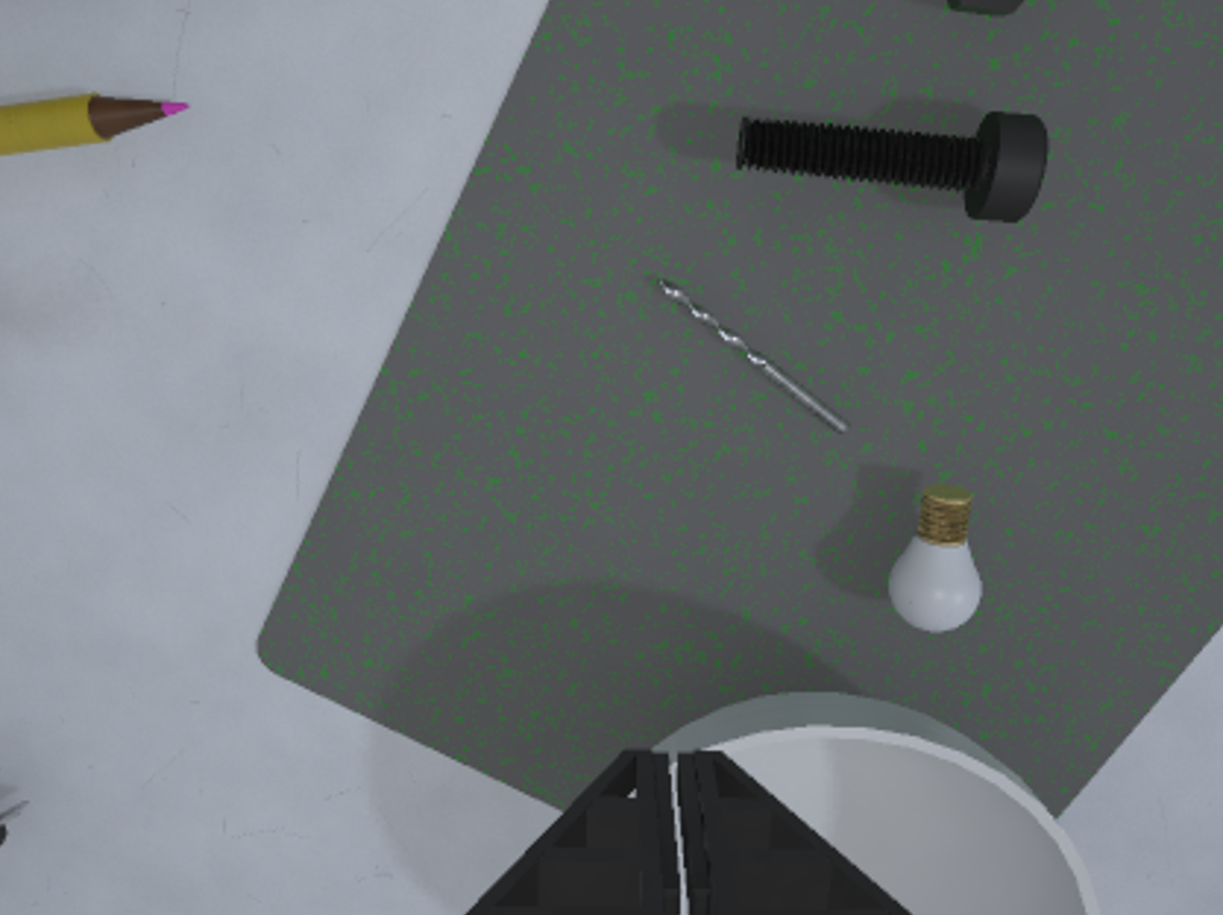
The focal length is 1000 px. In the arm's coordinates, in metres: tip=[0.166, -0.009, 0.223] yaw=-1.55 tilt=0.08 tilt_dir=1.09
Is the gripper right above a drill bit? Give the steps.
Drill bit: at (758, 359)
Where the gripper would land: (678, 444)
Error right in the picture ≈ 0.018 m
Error up in the picture ≈ 0.024 m
Picture right, in the arm's axes = (cos(yaw), sin(yaw)) = (cos(-1.55), sin(-1.55)) = (0.021, -1.000)
Picture up, in the arm's axes = (-sin(yaw), cos(yaw)) = (1.000, 0.021)
Move = error right × picture right + error up × picture up = 0.018 × (0.021, -1.000) + 0.024 × (1.000, 0.021) = (0.024, -0.017) m
Target = tip + move = (0.166, -0.009) + (0.024, -0.017) = (0.190, -0.026) m
Distance to move = √(0.024² + (-0.017)²) = 0.029 m
Lined up (within 0.02 m)? 0.029 ≥ 0.02, so no
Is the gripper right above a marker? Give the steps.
Marker: at (7, 130)
Where the gripper would land: (678, 444)
Error right in the picture ≈ -0.159 m
Error up in the picture ≈ 0.072 m
Picture right, in the arm's axes = (cos(yaw), sin(yaw)) = (cos(-1.55), sin(-1.55)) = (0.021, -1.000)
Picture up, in the arm's axes = (-sin(yaw), cos(yaw)) = (1.000, 0.021)
Move = error right × picture right + error up × picture up = -0.159 × (0.021, -1.000) + 0.072 × (1.000, 0.021) = (0.069, 0.161) m
Target = tip + move = (0.166, -0.009) + (0.069, 0.161) = (0.235, 0.152) m
Distance to move = √(0.069² + 0.161²) = 0.175 m
Lined up (within 0.02 m)? 0.175 ≥ 0.02, so no
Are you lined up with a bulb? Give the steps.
Bulb: at (937, 564)
Where the gripper would land: (678, 444)
Error right in the picture ≈ 0.065 m
Error up in the picture ≈ -0.022 m
Picture right, in the arm's axes = (cos(yaw), sin(yaw)) = (cos(-1.55), sin(-1.55)) = (0.021, -1.000)
Picture up, in the arm's axes = (-sin(yaw), cos(yaw)) = (1.000, 0.021)
Move = error right × picture right + error up × picture up = 0.065 × (0.021, -1.000) + (-0.022) × (1.000, 0.021) = (-0.021, -0.065) m
Target = tip + move = (0.166, -0.009) + (-0.021, -0.065) = (0.145, -0.074) m
Distance to move = √((-0.021)² + (-0.065)²) = 0.068 m
Lined up (within 0.02 m)? 0.068 ≥ 0.02, so no
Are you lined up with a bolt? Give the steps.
Bolt: at (969, 165)
Where the gripper would land: (678, 444)
Error right in the picture ≈ 0.059 m
Error up in the picture ≈ 0.071 m
Picture right, in the arm's axes = (cos(yaw), sin(yaw)) = (cos(-1.55), sin(-1.55)) = (0.021, -1.000)
Picture up, in the arm's axes = (-sin(yaw), cos(yaw)) = (1.000, 0.021)
Move = error right × picture right + error up × picture up = 0.059 × (0.021, -1.000) + 0.071 × (1.000, 0.021) = (0.072, -0.058) m
Target = tip + move = (0.166, -0.009) + (0.072, -0.058) = (0.238, -0.067) m
Distance to move = √(0.072² + (-0.058)²) = 0.092 m
Lined up (within 0.02 m)? 0.092 ≥ 0.02, so no
